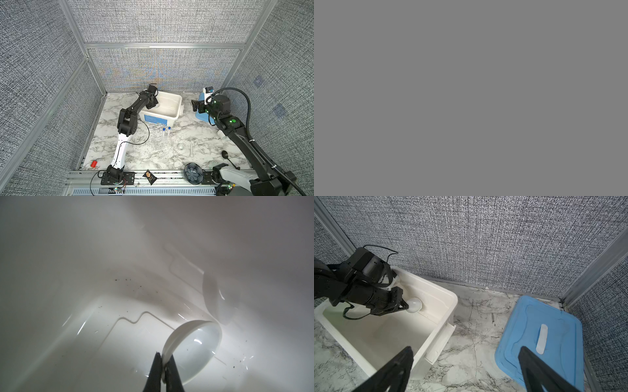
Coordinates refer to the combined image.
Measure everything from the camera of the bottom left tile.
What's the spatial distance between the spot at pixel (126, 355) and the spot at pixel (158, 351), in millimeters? approx 40 millimeters
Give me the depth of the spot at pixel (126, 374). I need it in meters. Approximately 0.141 meters.
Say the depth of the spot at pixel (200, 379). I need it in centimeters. It's roughly 17.8 centimeters from the lens.
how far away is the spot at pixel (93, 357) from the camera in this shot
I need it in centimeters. Roughly 12.5 centimeters from the viewpoint.
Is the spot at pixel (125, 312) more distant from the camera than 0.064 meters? Yes
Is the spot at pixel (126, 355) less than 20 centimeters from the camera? Yes
